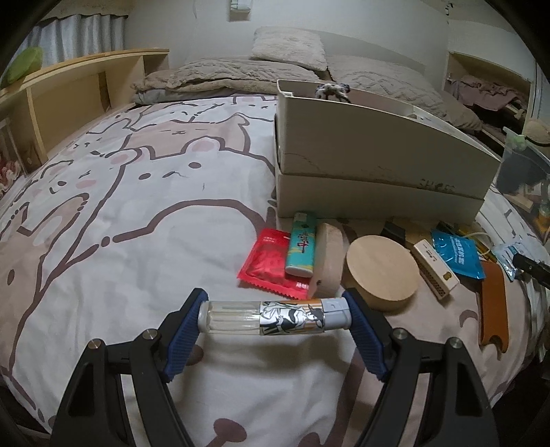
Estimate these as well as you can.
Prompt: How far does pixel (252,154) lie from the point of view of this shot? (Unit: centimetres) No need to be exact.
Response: 32 cm, roughly.

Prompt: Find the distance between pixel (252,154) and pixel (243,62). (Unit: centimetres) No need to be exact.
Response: roughly 74 cm

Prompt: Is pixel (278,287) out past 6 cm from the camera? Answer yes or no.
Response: Yes.

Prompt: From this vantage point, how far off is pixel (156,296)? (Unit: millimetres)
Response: 135 mm.

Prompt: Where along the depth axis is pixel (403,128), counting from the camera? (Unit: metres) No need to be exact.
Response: Roughly 0.14 m.

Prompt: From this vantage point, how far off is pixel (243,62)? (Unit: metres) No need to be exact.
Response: Roughly 0.70 m.

